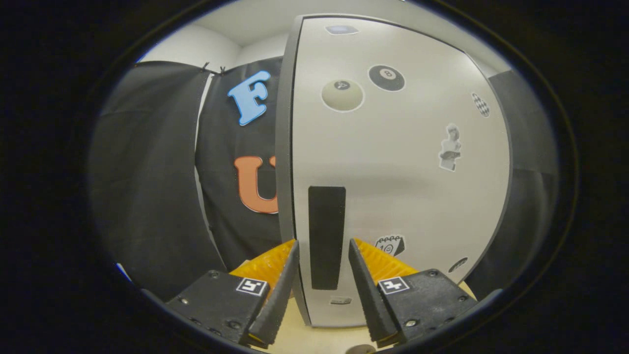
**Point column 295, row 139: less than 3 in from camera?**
no

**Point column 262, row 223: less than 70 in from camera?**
yes

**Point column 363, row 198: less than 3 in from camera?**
no

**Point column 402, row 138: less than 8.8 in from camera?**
yes

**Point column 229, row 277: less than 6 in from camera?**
yes

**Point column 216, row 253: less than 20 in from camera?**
no

